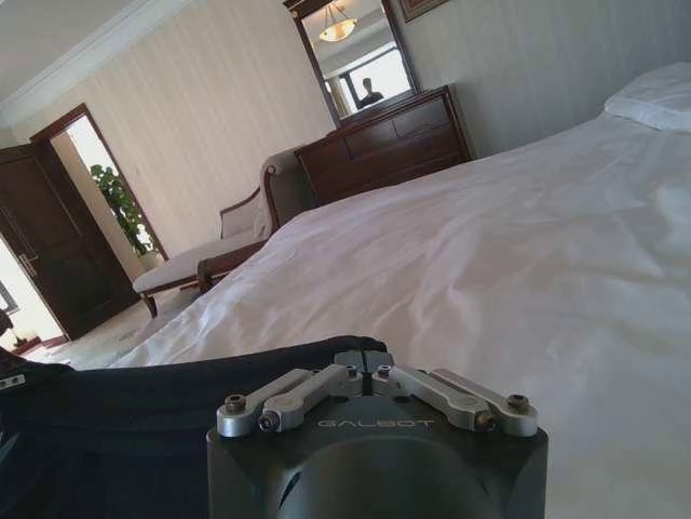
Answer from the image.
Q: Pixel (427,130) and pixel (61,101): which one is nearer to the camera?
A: Pixel (427,130).
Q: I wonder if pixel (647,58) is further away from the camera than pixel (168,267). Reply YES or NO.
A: NO.
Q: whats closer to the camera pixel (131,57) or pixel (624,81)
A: Pixel (624,81).
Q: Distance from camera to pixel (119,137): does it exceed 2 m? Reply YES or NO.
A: YES.
